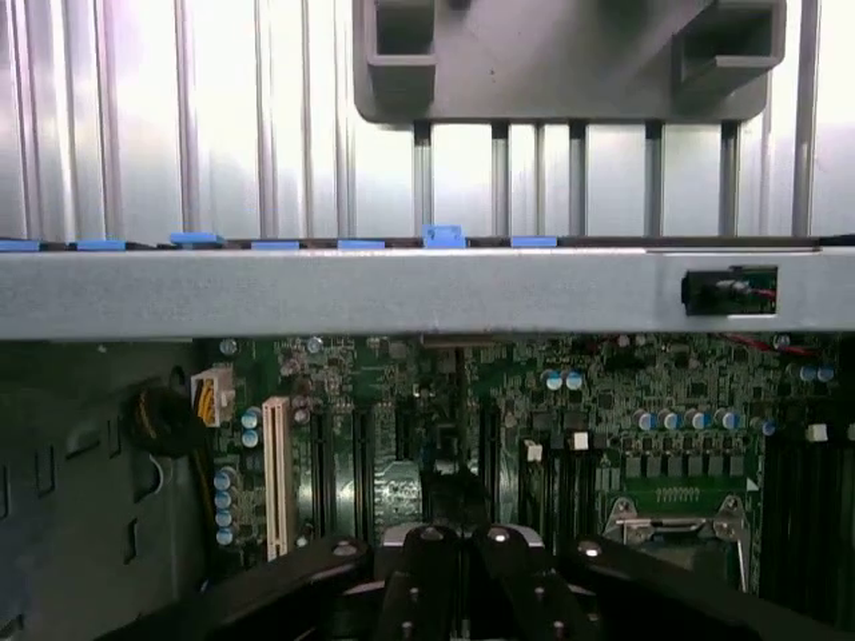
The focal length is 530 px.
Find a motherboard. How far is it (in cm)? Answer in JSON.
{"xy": [624, 437], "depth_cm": 25.8}
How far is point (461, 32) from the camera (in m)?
0.256
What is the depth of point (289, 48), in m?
0.257
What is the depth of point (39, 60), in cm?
25.5
